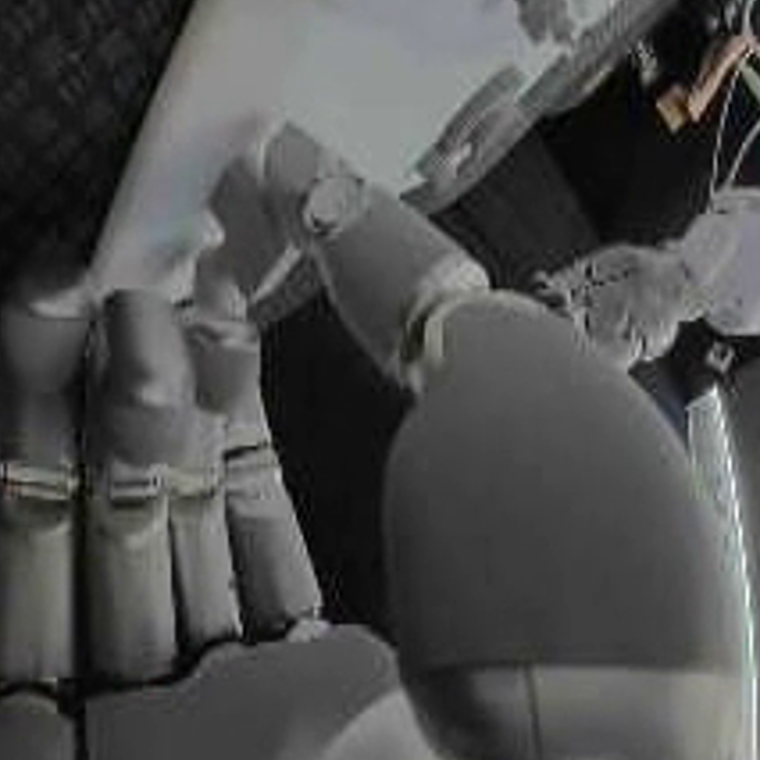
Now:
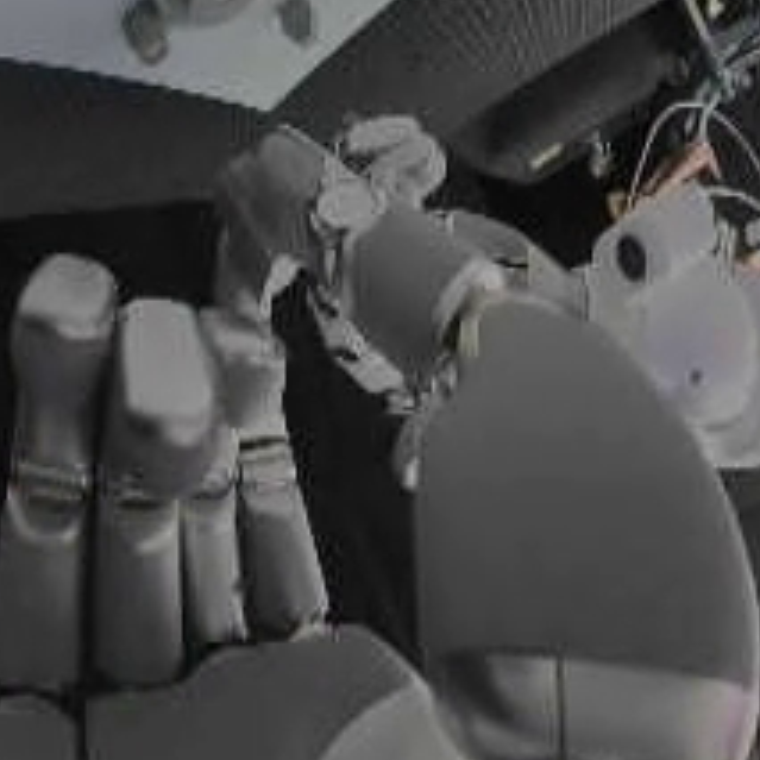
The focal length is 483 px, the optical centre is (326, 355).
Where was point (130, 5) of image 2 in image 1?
[422, 157]
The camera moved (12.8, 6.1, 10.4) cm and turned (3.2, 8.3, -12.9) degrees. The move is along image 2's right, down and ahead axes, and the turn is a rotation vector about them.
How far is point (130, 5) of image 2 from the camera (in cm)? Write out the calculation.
Same point in image 1: (422, 157)
Lens distortion: too large to triangulate
Estimated depth ≈ 19.3 cm
